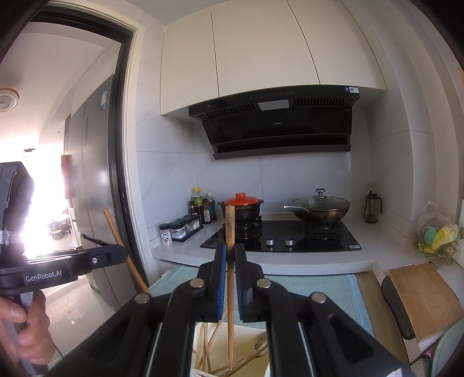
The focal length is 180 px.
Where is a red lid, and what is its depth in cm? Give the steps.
Position in the image: (240, 199)
Edges: (225, 200), (256, 198)
Size in pixels = sqrt((256 - 225)^2 + (200 - 198)^2) = 31 px
Real size: about 16.6 cm
Distance from the camera = focal length * real size / size in pixels = 180 * 16.6 / 31 = 96.4 cm
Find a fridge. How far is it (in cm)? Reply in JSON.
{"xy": [87, 134], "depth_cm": 84.5}
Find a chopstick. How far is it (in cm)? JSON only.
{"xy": [229, 250], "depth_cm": 11.5}
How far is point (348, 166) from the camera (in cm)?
93.2
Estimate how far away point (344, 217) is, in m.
0.974
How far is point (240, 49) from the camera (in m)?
0.670
